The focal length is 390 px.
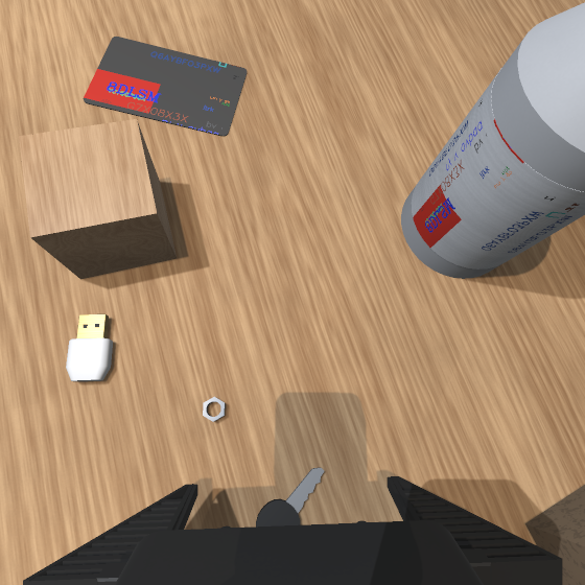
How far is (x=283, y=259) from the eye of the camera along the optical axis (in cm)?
21.0

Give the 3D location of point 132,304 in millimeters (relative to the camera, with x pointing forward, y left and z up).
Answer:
(193, 80, -6)

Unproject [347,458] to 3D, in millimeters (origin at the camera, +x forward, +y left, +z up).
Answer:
(183, -26, -78)

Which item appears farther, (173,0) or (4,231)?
(173,0)

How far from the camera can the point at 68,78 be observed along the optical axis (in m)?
0.230

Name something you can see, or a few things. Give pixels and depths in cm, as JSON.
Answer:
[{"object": "bottle", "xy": [509, 160], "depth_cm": 14.0}, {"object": "key", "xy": [289, 506], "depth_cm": 17.1}, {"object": "nut", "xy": [206, 406], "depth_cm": 17.8}, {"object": "card", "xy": [167, 86], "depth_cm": 23.5}, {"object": "block", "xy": [95, 199], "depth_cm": 15.7}, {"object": "USB stick", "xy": [90, 350], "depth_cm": 17.6}]

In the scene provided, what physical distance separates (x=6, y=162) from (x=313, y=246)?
0.172 meters

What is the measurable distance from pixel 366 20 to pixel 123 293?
24.8 centimetres

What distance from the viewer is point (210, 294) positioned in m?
0.199

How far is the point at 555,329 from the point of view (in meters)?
0.215

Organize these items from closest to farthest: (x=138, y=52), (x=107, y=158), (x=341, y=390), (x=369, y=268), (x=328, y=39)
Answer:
1. (x=107, y=158)
2. (x=341, y=390)
3. (x=369, y=268)
4. (x=138, y=52)
5. (x=328, y=39)

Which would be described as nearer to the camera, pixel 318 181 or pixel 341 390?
pixel 341 390

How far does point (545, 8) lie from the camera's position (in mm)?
298

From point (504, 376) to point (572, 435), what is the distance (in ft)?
0.143

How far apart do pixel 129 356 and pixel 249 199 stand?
10.5 centimetres

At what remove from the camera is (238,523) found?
16.9 centimetres

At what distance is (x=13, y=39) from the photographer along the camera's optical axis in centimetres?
23.4

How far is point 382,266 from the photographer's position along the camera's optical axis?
215 millimetres
